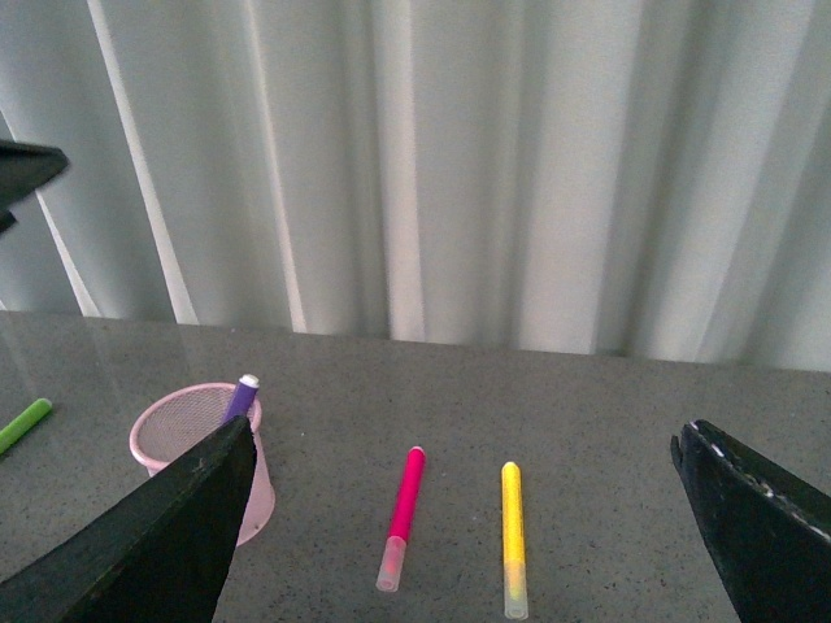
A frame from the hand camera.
**Question:** Going 0.5 meters along the direction the fingers point: short of the pink pen at [408, 492] still?
**Answer:** no

**Question:** Along the gripper's pointing direction, would the purple pen at [240, 403] lie beyond a 0.44 meters advance?
**Answer:** no

**Question:** What left-right and up-down translation of the end effector aligns it with the pink pen at [408, 492], leaving depth alone? Use a full sentence.
**Answer:** Aiming the tool tip at the pink pen at [408, 492] without moving forward requires 0.015 meters to the left and 0.271 meters down.

**Question:** Is the target, the purple pen at [240, 403], left or right of where the fingers are? Use a full sentence.
**Answer:** With the gripper as reference, the purple pen at [240, 403] sits to the left.

